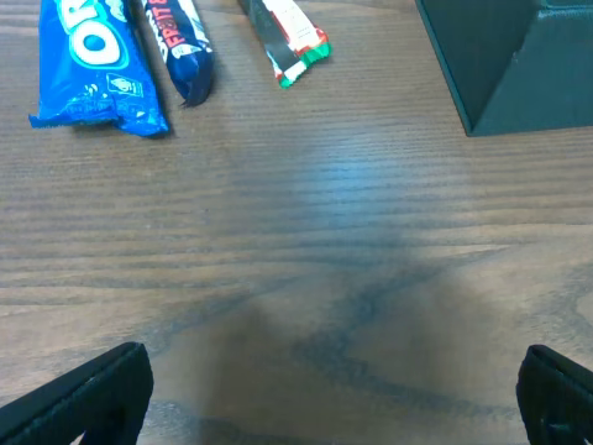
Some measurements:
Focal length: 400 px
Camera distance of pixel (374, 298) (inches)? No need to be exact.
Roughly 7 inches.
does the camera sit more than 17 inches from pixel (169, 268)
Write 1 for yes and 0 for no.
0
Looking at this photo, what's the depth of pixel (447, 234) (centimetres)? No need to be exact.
The camera is 19 centimetres from pixel (447, 234).
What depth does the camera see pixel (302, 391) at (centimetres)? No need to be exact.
About 16 centimetres from the camera.
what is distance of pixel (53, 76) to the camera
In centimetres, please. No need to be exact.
21 centimetres from the camera.
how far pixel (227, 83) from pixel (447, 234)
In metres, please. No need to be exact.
Looks like 0.15 metres.
